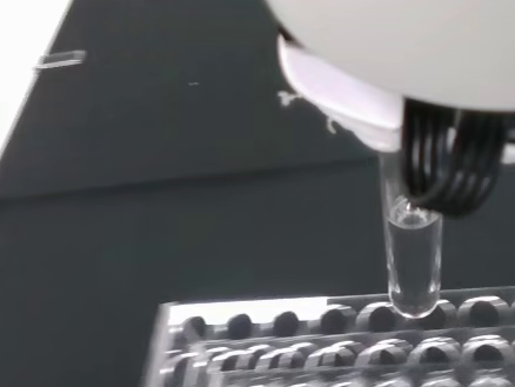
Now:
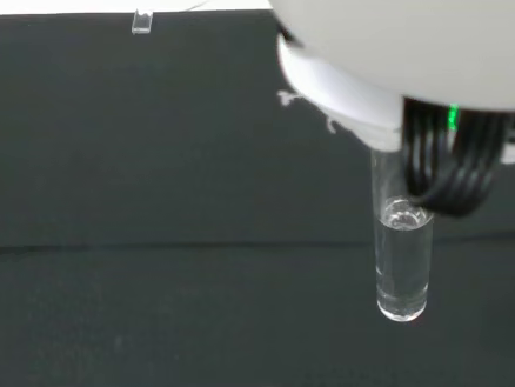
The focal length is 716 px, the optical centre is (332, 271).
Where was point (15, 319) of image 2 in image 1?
[355, 228]
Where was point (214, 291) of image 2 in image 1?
out of view
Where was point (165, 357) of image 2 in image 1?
[509, 258]
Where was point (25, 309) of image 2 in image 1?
[362, 219]
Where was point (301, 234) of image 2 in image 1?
out of view
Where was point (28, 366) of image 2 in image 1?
[377, 271]
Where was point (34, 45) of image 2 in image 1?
out of view
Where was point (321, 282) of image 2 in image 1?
out of view
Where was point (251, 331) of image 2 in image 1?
out of view
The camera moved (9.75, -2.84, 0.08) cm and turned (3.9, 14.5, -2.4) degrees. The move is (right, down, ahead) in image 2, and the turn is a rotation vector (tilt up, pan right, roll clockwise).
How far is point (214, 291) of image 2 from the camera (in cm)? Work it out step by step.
Same point in image 1: out of view, so can't triangulate
Estimated depth: about 48.1 cm
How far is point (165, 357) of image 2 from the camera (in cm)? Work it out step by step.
Same point in image 1: (509, 258)
Lens distortion: small
Without the rotation = (509, 258) rotated by (-3.9, -14.5, 2.4) degrees = (324, 310)
Disparity in x = 324 - 165 = 159 px
Pixels from centre = 324 - 332 = -8 px
Depth = (focal length * move right - pixels from centre * move ahead) / disparity = (716 * 9.75 - (-8) * 0.08) / 159 = (6981 - (-0.64)) / 159 = 6981.64 / 159 = 43.9 cm
